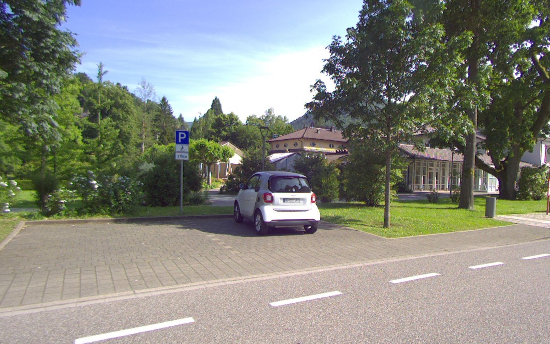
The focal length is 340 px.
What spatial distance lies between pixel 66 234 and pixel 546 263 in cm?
986

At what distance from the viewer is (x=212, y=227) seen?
900 centimetres

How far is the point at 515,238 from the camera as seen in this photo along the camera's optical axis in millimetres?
9316

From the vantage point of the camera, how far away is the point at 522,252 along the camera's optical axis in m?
7.45

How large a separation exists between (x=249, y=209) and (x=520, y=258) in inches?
245

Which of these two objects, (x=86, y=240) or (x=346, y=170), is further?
(x=346, y=170)

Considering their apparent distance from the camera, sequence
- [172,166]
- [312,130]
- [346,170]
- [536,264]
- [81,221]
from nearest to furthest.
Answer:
[536,264] < [81,221] < [172,166] < [346,170] < [312,130]

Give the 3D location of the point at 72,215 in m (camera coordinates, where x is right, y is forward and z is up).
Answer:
(-5.44, 9.48, -1.13)

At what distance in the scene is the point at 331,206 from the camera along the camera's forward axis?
565 inches

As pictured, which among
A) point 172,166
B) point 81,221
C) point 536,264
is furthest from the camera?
point 172,166

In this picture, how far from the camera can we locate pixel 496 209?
49.8ft

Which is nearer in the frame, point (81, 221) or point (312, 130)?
point (81, 221)

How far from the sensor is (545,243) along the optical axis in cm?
866

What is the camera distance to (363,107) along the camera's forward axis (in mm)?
12102

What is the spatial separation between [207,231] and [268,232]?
4.88 ft

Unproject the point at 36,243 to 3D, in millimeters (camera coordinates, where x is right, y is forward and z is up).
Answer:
(-4586, 6785, -1320)

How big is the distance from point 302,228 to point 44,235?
5.94 m

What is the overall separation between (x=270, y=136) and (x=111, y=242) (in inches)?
2636

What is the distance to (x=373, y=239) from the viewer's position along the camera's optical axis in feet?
27.5

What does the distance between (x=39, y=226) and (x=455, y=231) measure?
10990 millimetres

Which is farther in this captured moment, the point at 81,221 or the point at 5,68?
the point at 81,221

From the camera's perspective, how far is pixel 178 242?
23.8ft

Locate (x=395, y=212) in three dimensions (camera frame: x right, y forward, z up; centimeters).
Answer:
(470, 1320, -151)
